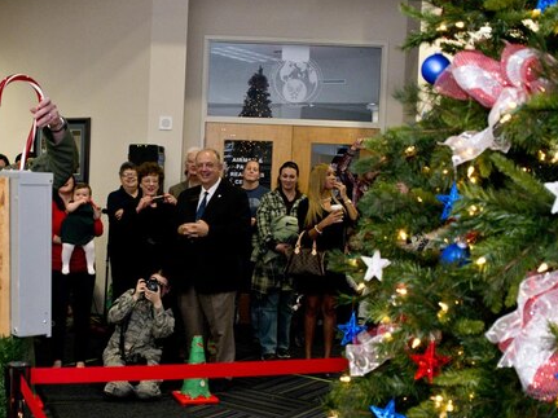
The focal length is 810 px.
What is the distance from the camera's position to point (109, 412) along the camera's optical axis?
4872mm

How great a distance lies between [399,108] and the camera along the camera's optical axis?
28.5ft

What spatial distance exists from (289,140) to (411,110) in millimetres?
6807

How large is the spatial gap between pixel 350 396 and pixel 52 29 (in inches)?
309

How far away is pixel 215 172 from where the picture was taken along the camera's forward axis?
5637mm

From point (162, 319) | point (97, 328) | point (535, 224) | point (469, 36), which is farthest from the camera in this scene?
point (97, 328)

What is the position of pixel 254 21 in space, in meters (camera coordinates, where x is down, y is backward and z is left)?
(-1.95, -8.56, 0.27)

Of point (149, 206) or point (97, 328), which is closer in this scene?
point (149, 206)

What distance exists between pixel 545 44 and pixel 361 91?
7208 millimetres

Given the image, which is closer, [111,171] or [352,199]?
[352,199]

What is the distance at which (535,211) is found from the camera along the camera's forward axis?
1.51 meters

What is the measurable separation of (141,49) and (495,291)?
698 centimetres

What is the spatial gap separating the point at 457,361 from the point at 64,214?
4471 mm

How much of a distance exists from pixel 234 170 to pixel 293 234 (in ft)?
8.47

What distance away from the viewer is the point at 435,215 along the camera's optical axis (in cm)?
176

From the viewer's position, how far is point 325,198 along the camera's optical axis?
613 cm

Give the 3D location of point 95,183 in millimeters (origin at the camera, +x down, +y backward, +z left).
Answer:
(-281, -8479, 1961)

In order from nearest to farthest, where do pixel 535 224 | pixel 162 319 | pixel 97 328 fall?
pixel 535 224 → pixel 162 319 → pixel 97 328

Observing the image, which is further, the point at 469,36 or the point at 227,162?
the point at 227,162

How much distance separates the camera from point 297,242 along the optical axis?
6.17 meters

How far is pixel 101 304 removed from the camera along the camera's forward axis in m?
8.23

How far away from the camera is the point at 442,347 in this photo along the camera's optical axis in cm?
166

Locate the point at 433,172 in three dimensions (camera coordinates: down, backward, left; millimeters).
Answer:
(-74, -1743, -315)
